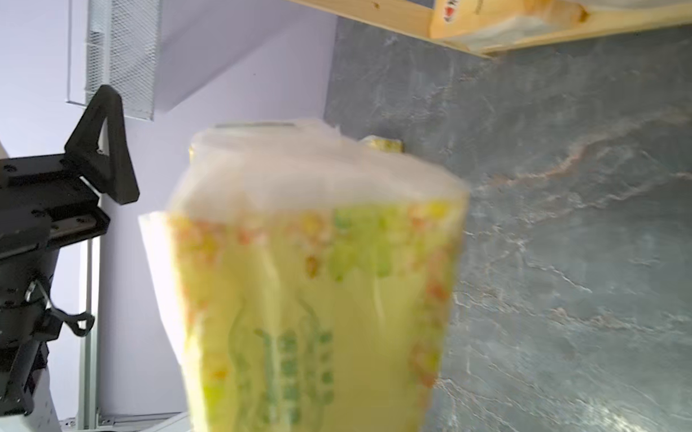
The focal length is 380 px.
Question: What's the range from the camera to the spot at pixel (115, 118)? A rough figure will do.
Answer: approx. 25 centimeters

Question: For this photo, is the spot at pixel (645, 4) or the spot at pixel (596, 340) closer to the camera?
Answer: the spot at pixel (645, 4)

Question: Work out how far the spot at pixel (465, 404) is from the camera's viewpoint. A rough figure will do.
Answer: approx. 32 centimeters

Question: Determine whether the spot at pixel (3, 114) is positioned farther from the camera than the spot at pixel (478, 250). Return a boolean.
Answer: true

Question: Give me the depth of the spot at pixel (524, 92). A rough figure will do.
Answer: approx. 31 centimeters

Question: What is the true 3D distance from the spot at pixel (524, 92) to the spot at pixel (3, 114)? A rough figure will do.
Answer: approx. 70 centimeters

